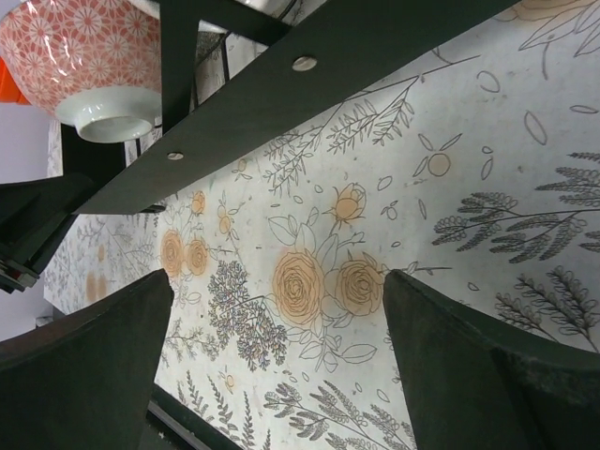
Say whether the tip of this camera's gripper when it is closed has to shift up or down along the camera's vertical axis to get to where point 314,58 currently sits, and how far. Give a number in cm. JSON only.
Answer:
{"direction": "up", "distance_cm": 7.6}

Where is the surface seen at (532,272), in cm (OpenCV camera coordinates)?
(7.7, 1.6, 13.8)

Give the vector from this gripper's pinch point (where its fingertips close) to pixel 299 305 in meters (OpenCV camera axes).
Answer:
(0.008, 0.023, 0.068)

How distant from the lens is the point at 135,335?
110 mm

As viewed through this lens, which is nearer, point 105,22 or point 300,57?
point 300,57

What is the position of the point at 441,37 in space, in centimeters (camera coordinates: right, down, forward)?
(4.9, -6.6, 14.5)

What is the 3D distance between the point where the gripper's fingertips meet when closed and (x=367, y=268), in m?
0.054

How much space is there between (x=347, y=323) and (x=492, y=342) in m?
0.115

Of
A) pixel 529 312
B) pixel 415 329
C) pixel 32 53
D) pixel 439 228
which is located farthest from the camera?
pixel 32 53

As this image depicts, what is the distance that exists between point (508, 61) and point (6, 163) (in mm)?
772

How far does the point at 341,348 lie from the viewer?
0.195 m

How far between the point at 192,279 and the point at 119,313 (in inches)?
7.97

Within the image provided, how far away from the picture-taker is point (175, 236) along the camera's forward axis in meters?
0.320

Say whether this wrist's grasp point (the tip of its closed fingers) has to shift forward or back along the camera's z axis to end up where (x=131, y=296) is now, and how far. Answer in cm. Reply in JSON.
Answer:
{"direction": "back", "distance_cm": 3.8}

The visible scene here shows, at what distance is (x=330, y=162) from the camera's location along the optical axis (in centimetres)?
20.4

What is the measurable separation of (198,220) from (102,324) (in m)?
0.208

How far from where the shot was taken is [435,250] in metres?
0.163

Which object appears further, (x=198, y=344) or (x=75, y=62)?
(x=198, y=344)

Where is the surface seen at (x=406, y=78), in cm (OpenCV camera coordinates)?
(4.5, -6.2, 17.4)

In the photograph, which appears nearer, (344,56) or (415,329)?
(415,329)

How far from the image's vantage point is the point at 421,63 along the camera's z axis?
169 millimetres

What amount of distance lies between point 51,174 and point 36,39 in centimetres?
50.3

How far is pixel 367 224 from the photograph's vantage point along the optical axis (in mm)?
187

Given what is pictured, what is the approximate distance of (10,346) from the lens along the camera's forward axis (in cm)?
7.7

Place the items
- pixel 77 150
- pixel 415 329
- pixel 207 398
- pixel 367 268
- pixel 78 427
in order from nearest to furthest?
pixel 78 427, pixel 415 329, pixel 367 268, pixel 207 398, pixel 77 150

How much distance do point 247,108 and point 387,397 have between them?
136mm

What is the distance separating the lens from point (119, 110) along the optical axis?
0.235m
